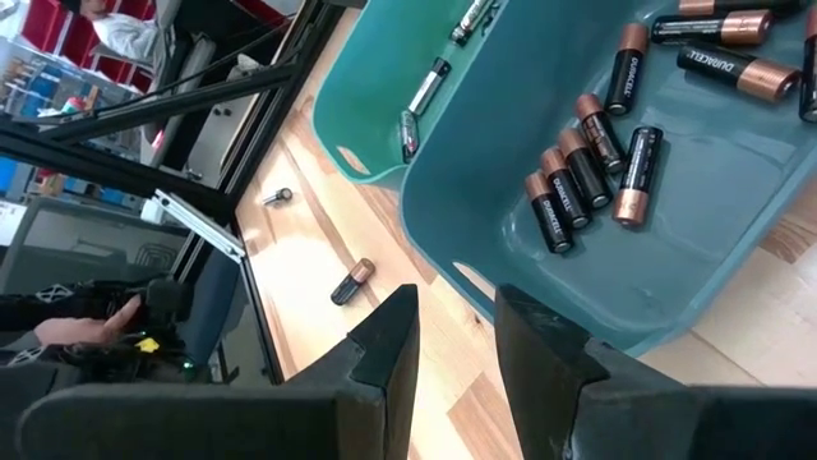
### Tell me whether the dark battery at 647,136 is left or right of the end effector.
right

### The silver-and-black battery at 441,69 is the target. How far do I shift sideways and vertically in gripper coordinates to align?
right 12 millimeters, then up 63 millimeters

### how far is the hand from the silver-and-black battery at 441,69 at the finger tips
288 millimeters

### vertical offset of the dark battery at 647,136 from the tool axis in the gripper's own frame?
up 30 millimeters

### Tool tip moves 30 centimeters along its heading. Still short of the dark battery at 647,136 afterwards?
nope

